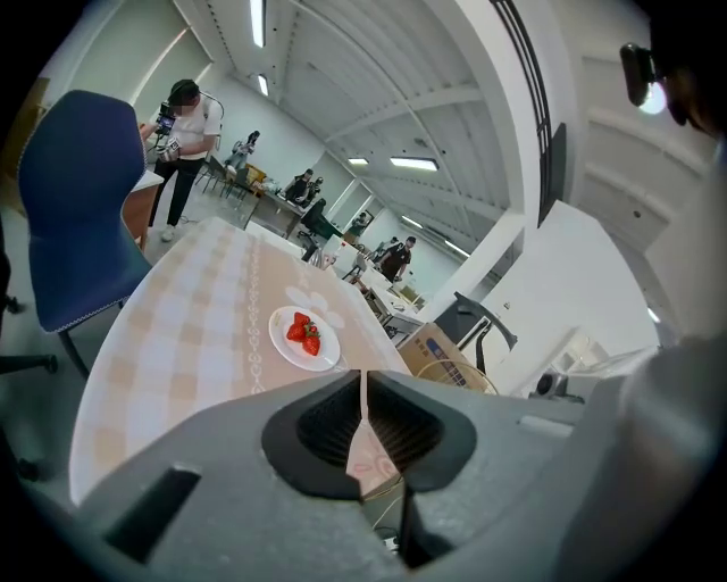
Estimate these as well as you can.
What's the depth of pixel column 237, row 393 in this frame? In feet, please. 0.5
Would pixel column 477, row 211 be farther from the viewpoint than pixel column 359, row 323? Yes
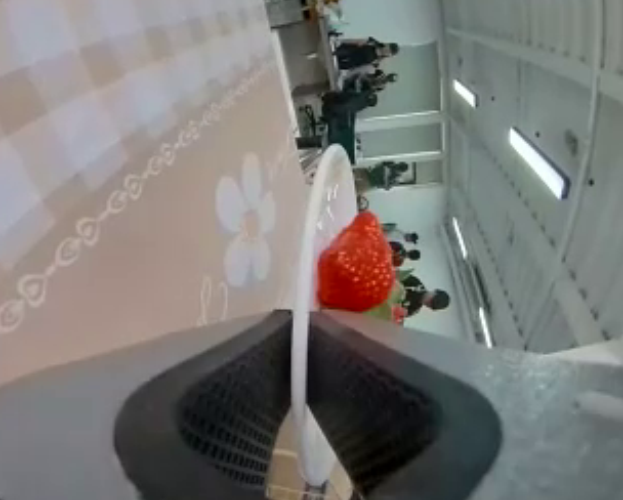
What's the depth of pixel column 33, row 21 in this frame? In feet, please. 0.3
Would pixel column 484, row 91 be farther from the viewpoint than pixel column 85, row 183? Yes
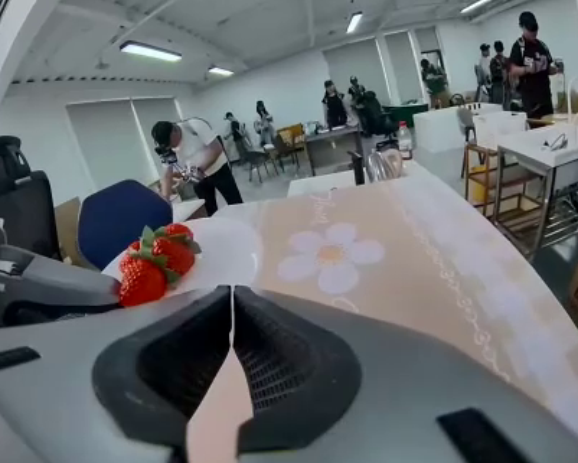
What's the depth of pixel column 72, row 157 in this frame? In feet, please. 7.0
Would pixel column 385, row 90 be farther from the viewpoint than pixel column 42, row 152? Yes
